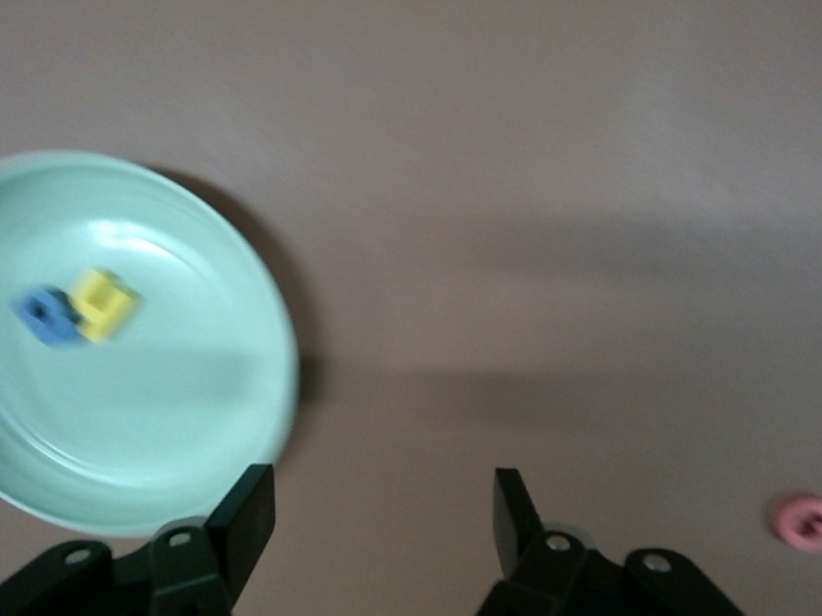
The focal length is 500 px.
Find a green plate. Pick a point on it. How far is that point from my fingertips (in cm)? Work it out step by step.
Where the fingertips would meet: pixel (383, 501), depth ≈ 16.4 cm
Green plate: pixel (130, 430), depth ≈ 27.6 cm
Ahead = object depth - fingertip depth = 27.6 - 16.4 = 11.2 cm
Right of the fingertips ≈ -14.9 cm
Down from the fingertips ≈ 0.3 cm
Total distance = √(ahead² + right² + down²) = √(11.2² + (-14.9)² + 0.3²) = 18.6 cm
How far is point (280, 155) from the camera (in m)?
0.252
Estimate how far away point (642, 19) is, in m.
0.238
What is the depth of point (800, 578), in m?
0.305
